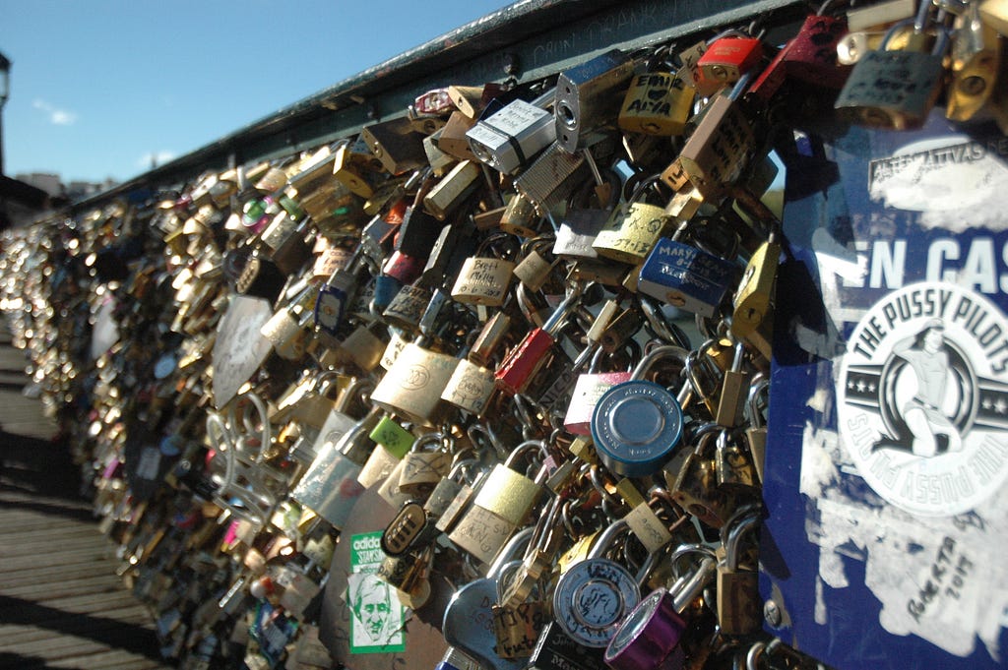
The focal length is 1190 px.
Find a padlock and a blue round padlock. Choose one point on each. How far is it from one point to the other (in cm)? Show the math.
Padlock: pixel (596, 593), depth ≈ 77.1 cm
Blue round padlock: pixel (636, 427), depth ≈ 75.5 cm
Offset in the image plane ≈ 11.1 cm
Depth offset = 77.1 - 75.5 = 1.6 cm
Distance = sqrt(offset in the image plane^2 + depth offset^2) = sqrt(11.1^2 + 1.6^2) = 11.2 cm
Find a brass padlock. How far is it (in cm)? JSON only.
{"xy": [738, 582], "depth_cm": 70.8}
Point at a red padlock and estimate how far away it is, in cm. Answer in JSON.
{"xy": [535, 347], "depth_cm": 87.9}
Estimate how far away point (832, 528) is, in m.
0.676
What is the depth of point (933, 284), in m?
0.636
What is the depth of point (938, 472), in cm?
62.9
